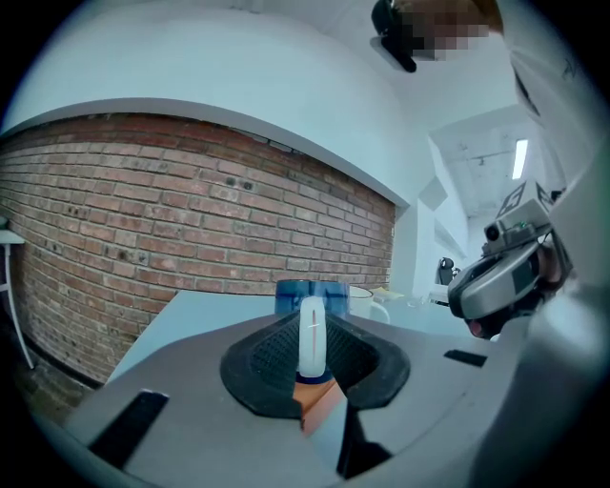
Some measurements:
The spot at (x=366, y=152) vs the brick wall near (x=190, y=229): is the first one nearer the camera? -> No
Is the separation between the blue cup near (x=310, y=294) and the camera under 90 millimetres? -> No
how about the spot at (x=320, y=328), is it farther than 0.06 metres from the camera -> Yes
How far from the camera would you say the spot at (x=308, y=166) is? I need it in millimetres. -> 663 millimetres from the camera.
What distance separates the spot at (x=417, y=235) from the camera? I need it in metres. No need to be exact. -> Looks like 0.87 metres.
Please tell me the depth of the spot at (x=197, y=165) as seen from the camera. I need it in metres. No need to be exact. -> The spot at (x=197, y=165) sits about 0.43 metres away.
